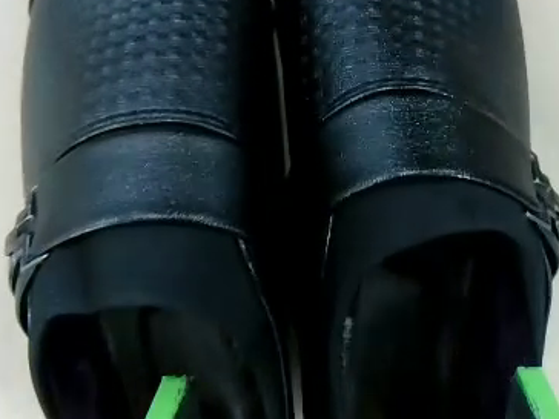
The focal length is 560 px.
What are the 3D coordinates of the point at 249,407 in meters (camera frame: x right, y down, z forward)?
(-0.008, 0.045, 0.123)

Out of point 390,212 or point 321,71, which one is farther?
point 321,71

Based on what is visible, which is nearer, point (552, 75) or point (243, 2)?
point (243, 2)

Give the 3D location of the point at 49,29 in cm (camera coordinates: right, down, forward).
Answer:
(-6.7, -5.2, 14.7)

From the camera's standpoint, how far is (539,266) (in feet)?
0.398

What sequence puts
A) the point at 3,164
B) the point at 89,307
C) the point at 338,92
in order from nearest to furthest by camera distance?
the point at 89,307, the point at 338,92, the point at 3,164

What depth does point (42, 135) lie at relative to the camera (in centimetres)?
13.8

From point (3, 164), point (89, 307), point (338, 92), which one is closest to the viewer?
point (89, 307)

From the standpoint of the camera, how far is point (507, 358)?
12.6 centimetres

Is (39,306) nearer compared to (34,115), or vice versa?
(39,306)

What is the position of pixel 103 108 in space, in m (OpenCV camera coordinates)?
(-0.043, -0.024, 0.128)

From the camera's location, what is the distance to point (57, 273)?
4.47 inches

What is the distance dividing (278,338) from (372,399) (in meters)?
0.027

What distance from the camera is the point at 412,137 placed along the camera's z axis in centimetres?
12.2

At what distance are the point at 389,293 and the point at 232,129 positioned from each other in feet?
0.171

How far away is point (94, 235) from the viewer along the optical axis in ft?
0.370

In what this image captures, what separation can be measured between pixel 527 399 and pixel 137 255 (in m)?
0.089

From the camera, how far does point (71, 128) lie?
130 mm

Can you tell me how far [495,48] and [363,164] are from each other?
0.057 meters

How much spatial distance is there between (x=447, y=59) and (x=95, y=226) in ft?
0.305

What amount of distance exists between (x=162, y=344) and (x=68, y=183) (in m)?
0.043

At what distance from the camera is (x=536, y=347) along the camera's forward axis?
126 mm

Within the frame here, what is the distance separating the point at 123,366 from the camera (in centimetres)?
12.6
